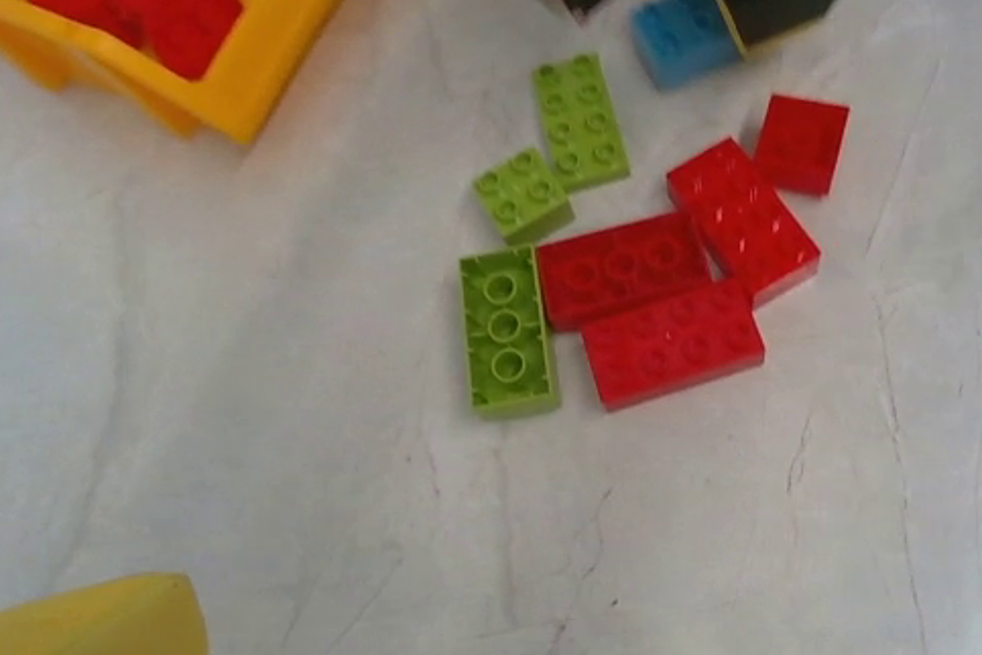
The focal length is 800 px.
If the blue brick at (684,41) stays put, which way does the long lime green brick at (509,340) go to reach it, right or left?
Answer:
right
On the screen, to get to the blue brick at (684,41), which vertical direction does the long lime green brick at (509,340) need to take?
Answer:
up
